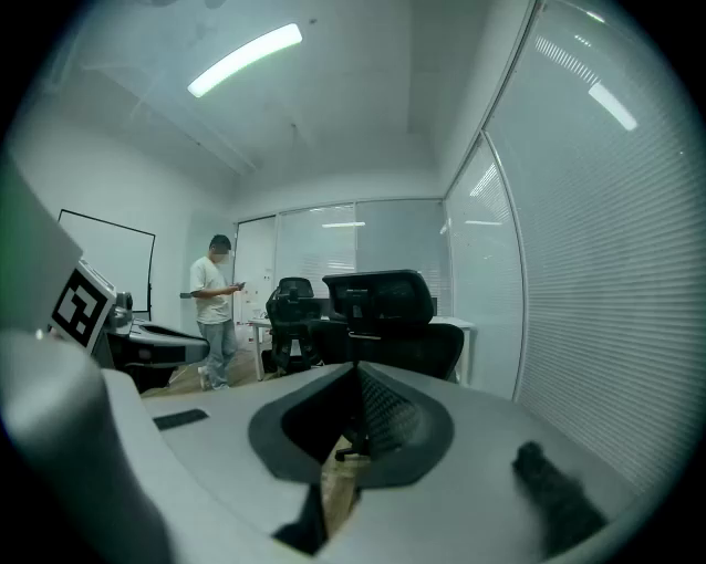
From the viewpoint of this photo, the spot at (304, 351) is 1.5 m away.
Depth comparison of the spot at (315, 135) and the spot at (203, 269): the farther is the spot at (315, 135).
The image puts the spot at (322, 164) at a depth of 2.5 m.
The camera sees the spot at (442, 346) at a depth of 0.4 m.
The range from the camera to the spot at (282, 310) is 1.5 m.
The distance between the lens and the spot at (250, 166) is 2.7 m.
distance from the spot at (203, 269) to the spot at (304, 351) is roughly 1.3 m
